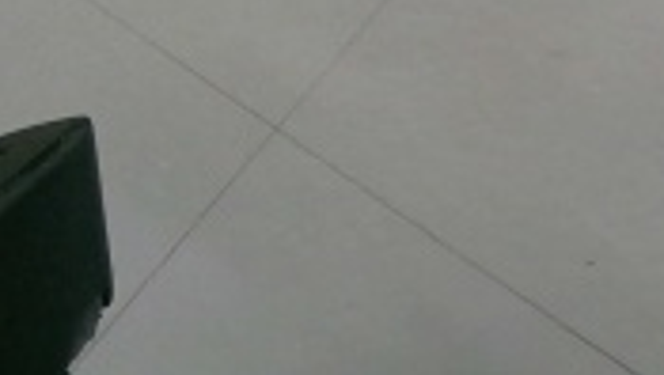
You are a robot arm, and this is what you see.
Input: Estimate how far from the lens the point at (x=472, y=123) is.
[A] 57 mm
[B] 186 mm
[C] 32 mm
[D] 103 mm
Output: [B] 186 mm
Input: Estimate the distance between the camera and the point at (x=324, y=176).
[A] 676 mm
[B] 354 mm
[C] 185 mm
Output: [C] 185 mm
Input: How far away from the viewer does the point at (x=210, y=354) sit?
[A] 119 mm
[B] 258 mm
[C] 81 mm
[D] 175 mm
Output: [D] 175 mm
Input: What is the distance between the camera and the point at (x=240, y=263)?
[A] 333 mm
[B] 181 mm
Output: [B] 181 mm
